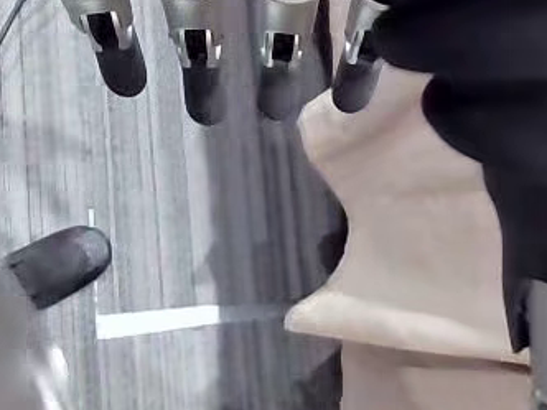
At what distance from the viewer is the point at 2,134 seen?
0.588m

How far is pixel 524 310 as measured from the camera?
0.265 ft

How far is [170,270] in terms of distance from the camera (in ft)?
2.064

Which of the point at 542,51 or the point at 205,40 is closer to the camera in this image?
the point at 542,51

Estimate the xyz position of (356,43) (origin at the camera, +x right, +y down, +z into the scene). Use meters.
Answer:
(0.024, -0.046, 0.138)

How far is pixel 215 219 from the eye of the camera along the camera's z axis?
65.3 cm

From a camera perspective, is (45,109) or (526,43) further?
(45,109)

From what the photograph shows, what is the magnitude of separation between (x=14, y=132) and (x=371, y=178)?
414 millimetres

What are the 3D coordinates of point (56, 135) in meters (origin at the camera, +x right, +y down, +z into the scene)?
(-0.256, -0.083, 0.606)

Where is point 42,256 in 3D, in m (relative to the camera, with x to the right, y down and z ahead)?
(-0.232, 0.050, 0.521)

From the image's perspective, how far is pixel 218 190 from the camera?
658 millimetres

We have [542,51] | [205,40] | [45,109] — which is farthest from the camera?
[45,109]

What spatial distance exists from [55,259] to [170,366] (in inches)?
7.65

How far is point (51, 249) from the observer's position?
529 mm

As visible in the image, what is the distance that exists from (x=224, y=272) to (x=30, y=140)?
278 mm

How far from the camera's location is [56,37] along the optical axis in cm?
61.8

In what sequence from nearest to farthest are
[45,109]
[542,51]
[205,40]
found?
[542,51] → [205,40] → [45,109]

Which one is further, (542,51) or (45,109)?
(45,109)

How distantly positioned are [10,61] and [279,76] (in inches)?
21.20

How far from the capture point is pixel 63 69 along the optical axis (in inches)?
24.25

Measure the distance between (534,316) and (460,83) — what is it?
4.2cm

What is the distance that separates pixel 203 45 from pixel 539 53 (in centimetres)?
13.1

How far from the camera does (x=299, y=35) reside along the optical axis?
159 millimetres
